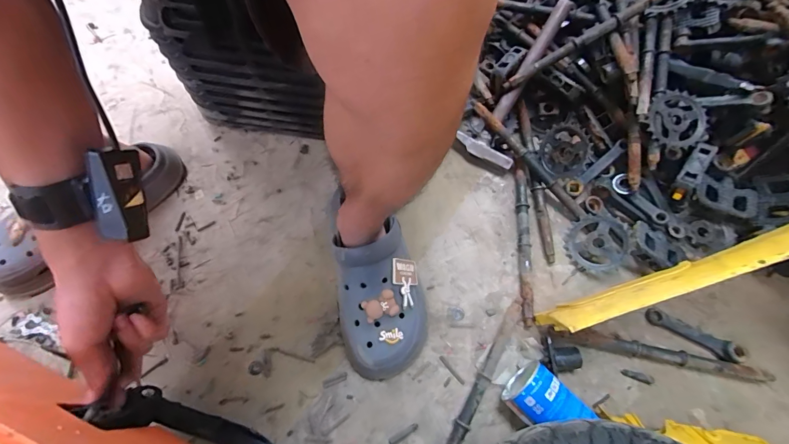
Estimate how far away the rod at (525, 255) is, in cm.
56.4
